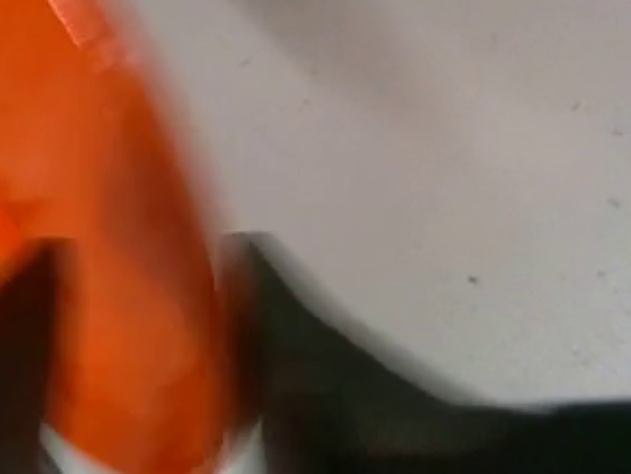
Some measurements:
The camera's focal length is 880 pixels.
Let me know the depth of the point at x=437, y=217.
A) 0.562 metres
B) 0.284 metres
B)
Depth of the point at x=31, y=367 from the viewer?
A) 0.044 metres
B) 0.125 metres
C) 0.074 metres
B)
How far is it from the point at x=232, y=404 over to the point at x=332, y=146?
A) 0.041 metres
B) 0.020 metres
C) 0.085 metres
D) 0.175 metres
D)
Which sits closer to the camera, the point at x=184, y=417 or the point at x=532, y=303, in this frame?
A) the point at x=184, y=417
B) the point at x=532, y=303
A)
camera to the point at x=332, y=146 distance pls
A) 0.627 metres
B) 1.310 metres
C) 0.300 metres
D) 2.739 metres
C)
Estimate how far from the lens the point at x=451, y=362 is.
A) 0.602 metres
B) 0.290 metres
B)
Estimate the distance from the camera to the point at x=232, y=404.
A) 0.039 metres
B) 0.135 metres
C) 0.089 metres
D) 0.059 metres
B)
